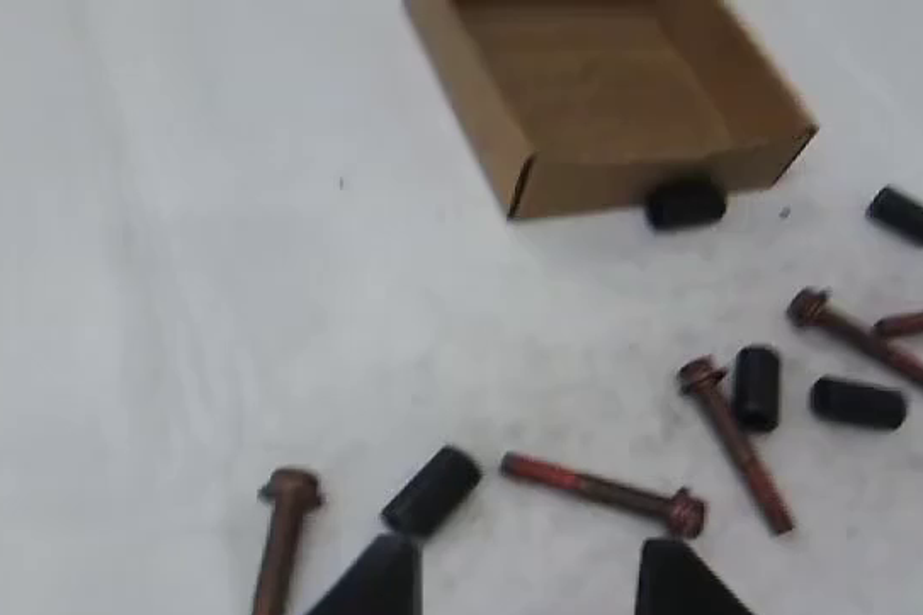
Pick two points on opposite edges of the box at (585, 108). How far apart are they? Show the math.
Physical size ≈ 17.1 cm
Endpoints: (454, 108), (804, 108)
Apparent size = 804 - 454 = 350 px
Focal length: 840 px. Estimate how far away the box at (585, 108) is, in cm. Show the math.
Depth = focal length · physical size / apparent size = 840 · 17.1 / 350 = 41.0 cm
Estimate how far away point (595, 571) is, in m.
0.285
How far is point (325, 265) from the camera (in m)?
0.325
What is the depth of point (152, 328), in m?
0.294
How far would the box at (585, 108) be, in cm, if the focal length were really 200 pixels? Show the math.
Depth = focal length · physical size / apparent size = 200 · 17.1 / 350 = 9.8 cm
